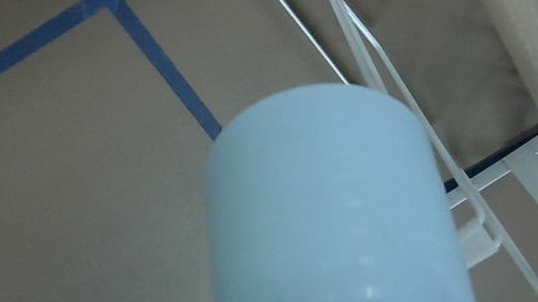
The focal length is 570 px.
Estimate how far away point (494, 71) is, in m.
0.365
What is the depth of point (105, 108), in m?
0.333
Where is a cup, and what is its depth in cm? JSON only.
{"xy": [338, 222], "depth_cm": 13.4}
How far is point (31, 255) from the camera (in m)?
0.379
